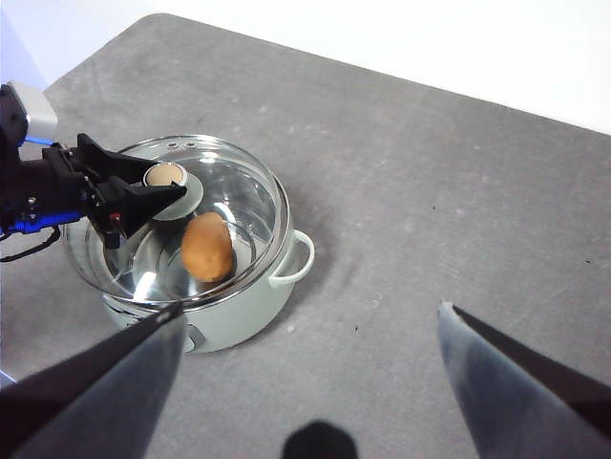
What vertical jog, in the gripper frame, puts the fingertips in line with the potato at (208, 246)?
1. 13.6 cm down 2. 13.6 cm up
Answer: 1. 13.6 cm down
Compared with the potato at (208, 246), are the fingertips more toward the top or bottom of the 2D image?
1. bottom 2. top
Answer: 1. bottom
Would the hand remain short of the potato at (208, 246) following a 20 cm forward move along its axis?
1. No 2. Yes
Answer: 2. Yes
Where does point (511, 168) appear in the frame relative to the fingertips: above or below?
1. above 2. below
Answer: 1. above
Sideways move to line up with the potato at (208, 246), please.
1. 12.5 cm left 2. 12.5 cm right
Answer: 1. 12.5 cm left
